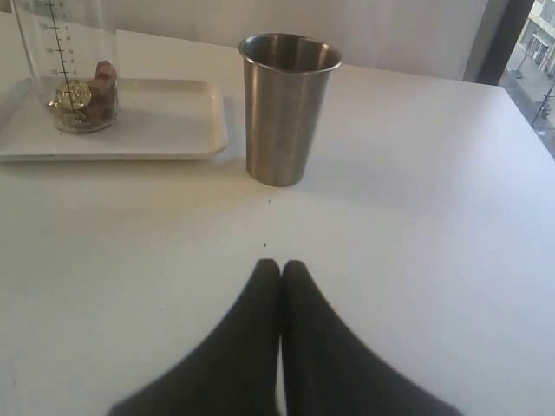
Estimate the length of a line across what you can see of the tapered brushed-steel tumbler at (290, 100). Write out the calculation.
Actual span ≈ 13.8 cm
Opposite edges: (290, 35), (290, 185)
Apparent span = 185 − 35 = 150 px
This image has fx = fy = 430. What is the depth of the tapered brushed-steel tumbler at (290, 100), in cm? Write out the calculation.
Distance = focal length × actual span ÷ apparent span = 430 × 13.8 ÷ 150 = 39.6 cm
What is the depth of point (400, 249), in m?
0.361
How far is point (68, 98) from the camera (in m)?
0.418
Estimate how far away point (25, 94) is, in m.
0.500
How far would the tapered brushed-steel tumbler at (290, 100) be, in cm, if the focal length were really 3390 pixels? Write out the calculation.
Distance = focal length × actual span ÷ apparent span = 3390 × 13.8 ÷ 150 = 311.9 cm
